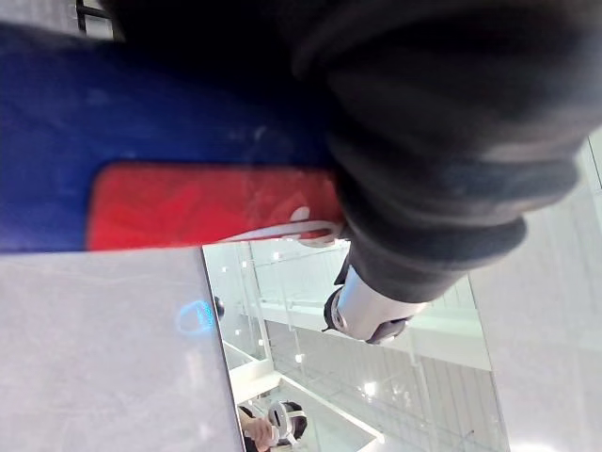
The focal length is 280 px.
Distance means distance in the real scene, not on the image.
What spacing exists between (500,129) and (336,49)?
0.043 m

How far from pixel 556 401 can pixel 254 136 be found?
56.60 inches

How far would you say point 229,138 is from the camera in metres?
0.088

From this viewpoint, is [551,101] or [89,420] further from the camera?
[89,420]

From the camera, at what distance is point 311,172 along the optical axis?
10.2 cm

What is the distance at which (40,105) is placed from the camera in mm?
65

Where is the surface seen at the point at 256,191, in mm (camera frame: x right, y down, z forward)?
(-18, -14, 96)

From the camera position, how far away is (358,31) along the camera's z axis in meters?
0.064

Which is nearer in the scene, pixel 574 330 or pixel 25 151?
pixel 25 151

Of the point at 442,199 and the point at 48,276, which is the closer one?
the point at 442,199

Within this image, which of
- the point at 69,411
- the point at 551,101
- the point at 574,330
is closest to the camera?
the point at 551,101

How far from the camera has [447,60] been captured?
61 millimetres

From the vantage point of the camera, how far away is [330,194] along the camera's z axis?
10.6 cm

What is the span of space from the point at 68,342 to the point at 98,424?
90 mm

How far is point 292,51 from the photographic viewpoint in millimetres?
84

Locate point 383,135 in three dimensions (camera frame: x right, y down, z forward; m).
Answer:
(0.022, -0.029, 0.083)

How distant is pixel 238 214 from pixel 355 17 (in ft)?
0.209

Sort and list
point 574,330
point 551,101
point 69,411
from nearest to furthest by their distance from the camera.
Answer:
point 551,101 → point 69,411 → point 574,330

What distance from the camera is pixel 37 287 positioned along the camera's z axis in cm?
27.8

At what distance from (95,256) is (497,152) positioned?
362 millimetres

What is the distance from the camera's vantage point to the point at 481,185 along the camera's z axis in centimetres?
8.2

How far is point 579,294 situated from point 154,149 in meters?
1.285

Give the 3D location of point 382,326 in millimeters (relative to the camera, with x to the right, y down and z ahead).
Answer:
(40, 50, 156)
